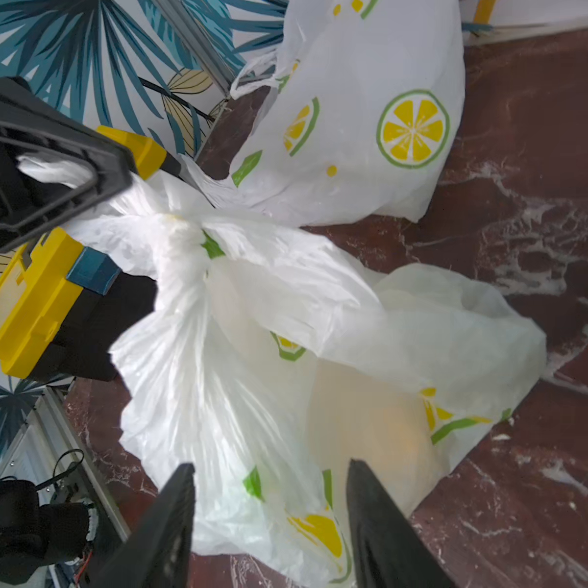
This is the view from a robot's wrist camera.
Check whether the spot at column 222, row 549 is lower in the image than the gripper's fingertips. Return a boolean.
true
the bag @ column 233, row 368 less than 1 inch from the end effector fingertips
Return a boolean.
false
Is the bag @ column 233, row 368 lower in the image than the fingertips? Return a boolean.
false
